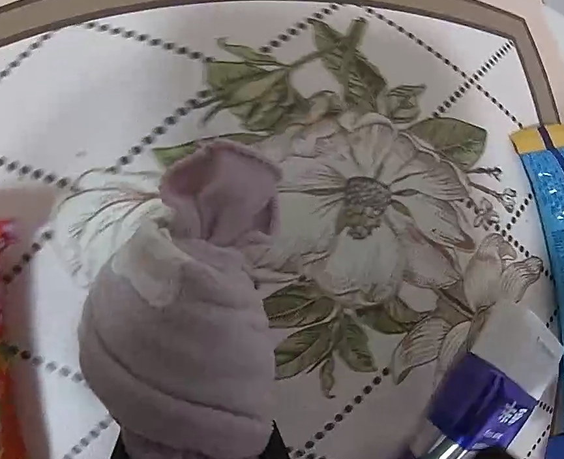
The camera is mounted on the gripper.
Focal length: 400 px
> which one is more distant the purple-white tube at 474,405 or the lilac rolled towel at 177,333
purple-white tube
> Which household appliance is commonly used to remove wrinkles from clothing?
A clothes iron.
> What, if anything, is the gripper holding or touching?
The gripper appears to be holding a bundled, pale pinkish-purple fabric item.
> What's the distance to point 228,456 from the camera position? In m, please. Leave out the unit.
0.08
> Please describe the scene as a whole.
A light surface is decorated with a large flower, green leaves and crossing dotted lines, and it has a brownish border. A soft, pale mauve fabric bundle is in the foreground at the lower left. A purple and white tube lies at the lower right, a blue and yellow item is at the right edge, and a red and orange item is partly visible at the left edge.
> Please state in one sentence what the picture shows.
The picture shows a bundled pale pinkish-purple cloth item above a floral-patterned surface, with a purple and white tube and other colourful items near the edges.
